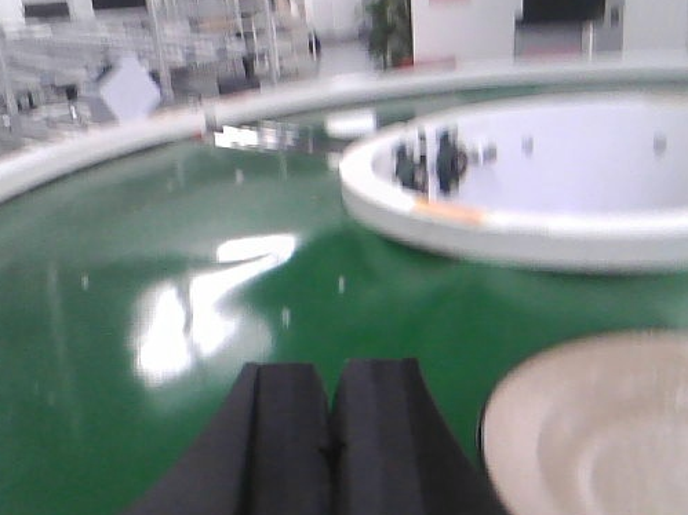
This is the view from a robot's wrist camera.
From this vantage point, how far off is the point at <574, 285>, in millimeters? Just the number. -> 569
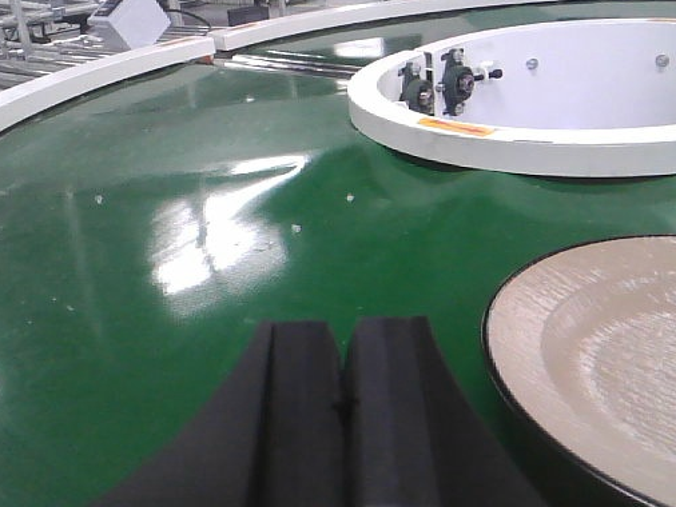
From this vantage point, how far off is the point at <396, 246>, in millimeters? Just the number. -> 510
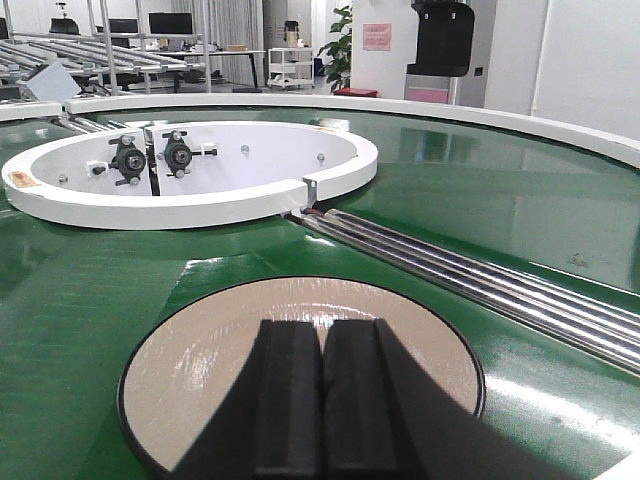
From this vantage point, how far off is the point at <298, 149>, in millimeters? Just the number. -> 1106
